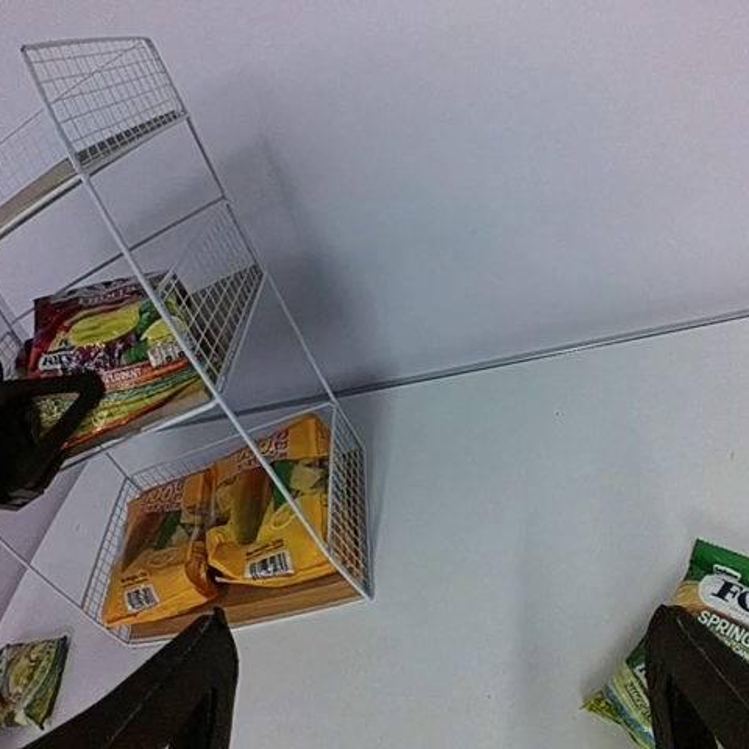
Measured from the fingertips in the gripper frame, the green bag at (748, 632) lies 21.3 cm right, 20.2 cm down and 12.5 cm forward.
